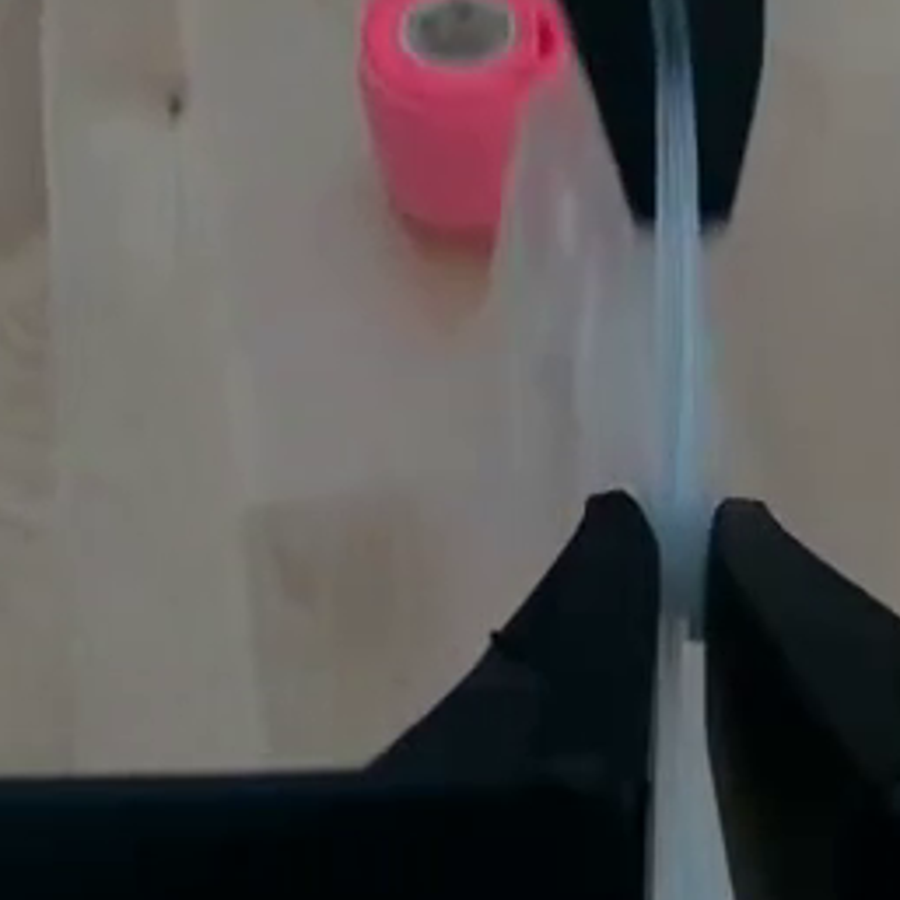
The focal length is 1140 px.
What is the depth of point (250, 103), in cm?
34.3
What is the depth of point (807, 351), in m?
0.312
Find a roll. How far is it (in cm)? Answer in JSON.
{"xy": [460, 19], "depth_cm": 29.2}
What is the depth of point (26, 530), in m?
0.277
